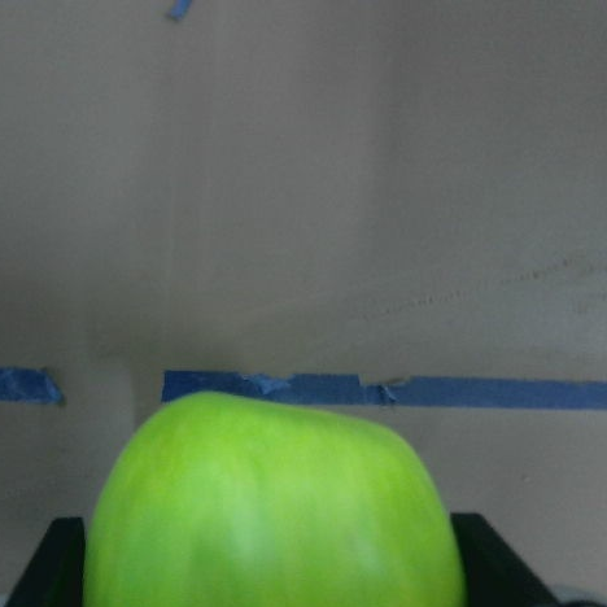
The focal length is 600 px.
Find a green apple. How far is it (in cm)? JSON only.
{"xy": [245, 511], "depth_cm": 14.3}
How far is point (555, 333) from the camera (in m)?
0.183
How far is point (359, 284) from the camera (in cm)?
17.3
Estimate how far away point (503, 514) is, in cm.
19.8
